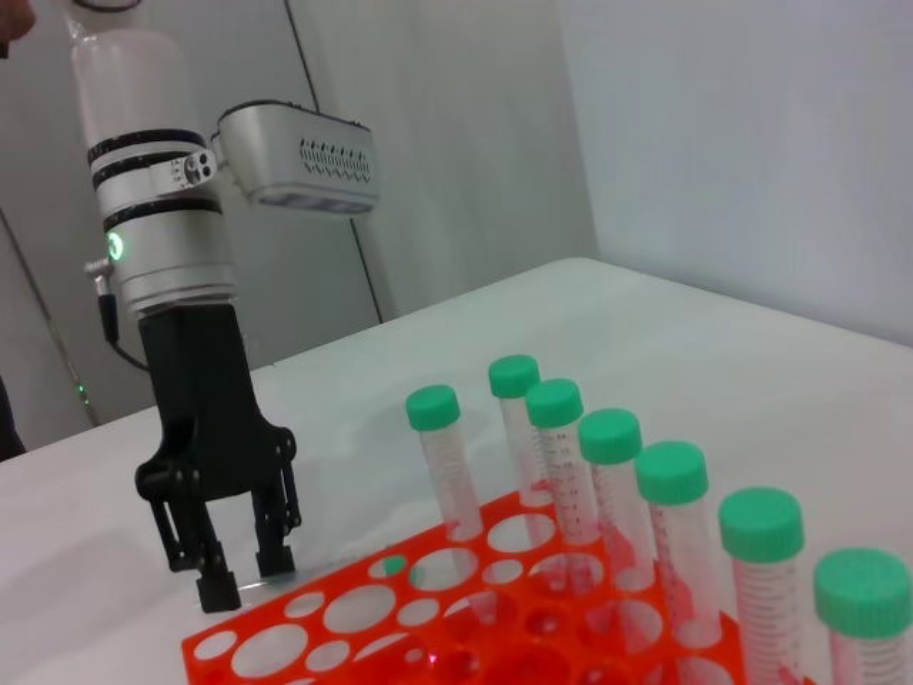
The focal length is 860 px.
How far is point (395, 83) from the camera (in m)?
1.604
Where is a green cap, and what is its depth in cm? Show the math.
Position in the image: (860, 584)
Edges: (863, 548), (863, 638)
Size in pixels = 638 - 548 = 90 px
Actual size: about 2.2 cm
Distance from the camera = focal length * actual size / size in pixels = 860 * 2.2 / 90 = 21.0 cm
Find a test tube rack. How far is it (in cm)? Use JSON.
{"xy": [537, 638], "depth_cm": 32.5}
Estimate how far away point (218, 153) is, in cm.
39.8
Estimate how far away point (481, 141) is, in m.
1.388
